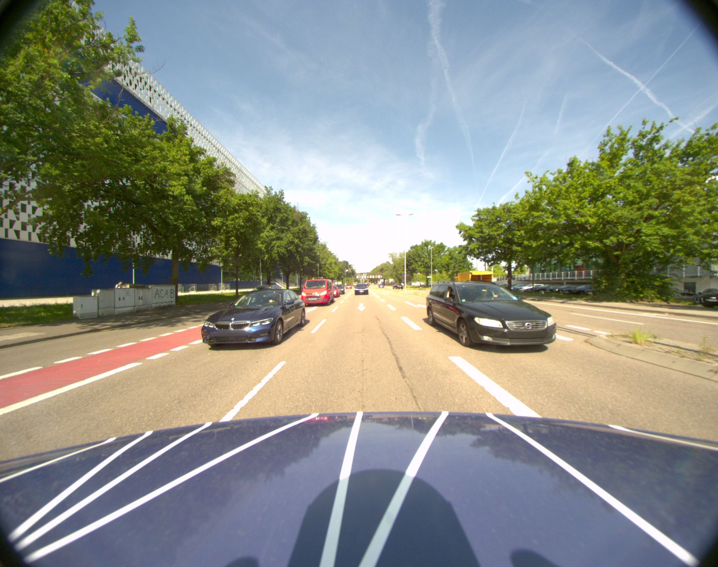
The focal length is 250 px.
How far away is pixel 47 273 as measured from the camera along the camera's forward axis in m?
22.6

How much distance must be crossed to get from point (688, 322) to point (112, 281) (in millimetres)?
45199

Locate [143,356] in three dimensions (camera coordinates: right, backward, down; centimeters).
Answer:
(-543, -631, 176)

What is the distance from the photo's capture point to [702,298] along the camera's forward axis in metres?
15.3

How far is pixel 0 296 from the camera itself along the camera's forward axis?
1962 centimetres

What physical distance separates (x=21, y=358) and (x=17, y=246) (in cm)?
2421

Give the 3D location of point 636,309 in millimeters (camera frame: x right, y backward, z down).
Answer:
(15313, -13999, 1313)

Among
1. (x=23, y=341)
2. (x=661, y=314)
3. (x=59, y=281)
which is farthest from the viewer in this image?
(x=59, y=281)

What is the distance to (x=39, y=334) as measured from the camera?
9.34m

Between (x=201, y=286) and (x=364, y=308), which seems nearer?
(x=364, y=308)

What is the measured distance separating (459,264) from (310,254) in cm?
2843

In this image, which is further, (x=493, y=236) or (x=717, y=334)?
(x=493, y=236)

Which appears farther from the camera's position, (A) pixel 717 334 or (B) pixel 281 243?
(B) pixel 281 243

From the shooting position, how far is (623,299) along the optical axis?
1811 centimetres

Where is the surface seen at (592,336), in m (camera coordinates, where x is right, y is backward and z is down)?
(6.49, -7.05, 1.41)

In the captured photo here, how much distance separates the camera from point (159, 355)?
6.42 meters

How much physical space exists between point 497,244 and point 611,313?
16.8 meters

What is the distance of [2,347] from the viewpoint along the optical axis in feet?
24.5

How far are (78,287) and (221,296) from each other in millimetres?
12439

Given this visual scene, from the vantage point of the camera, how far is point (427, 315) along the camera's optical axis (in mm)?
8850

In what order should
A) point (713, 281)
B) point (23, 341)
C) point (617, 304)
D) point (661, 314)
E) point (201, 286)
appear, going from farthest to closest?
point (201, 286) → point (713, 281) → point (617, 304) → point (661, 314) → point (23, 341)

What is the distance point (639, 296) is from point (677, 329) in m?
13.2

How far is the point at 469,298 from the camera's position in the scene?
8.10 m
